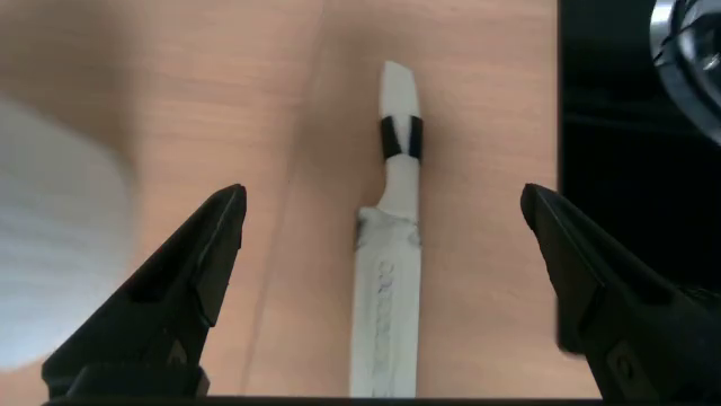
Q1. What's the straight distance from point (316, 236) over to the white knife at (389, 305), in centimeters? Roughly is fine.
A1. 7

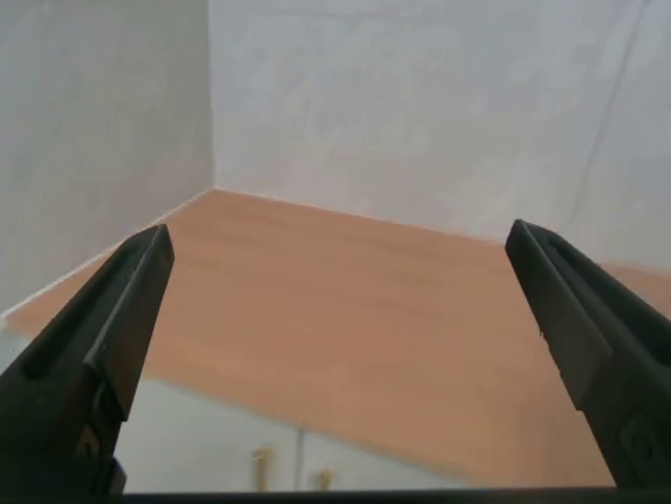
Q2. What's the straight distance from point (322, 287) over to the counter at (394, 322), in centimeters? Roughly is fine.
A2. 13

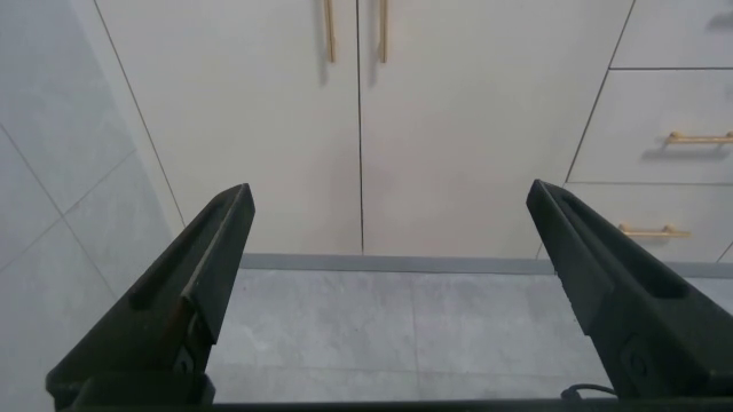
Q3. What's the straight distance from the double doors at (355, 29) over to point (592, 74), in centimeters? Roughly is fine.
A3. 39

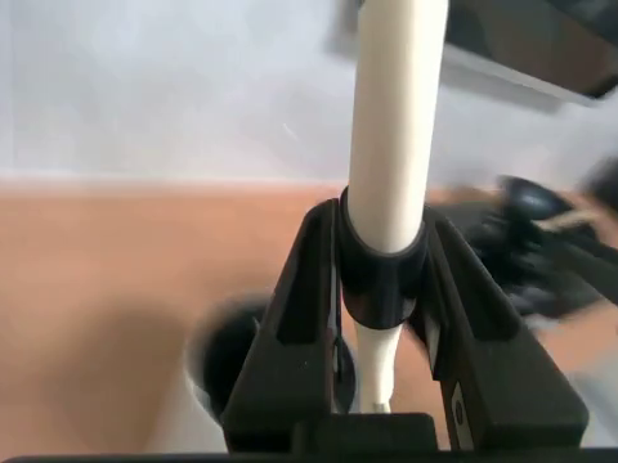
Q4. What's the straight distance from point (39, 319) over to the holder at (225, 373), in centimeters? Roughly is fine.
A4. 30

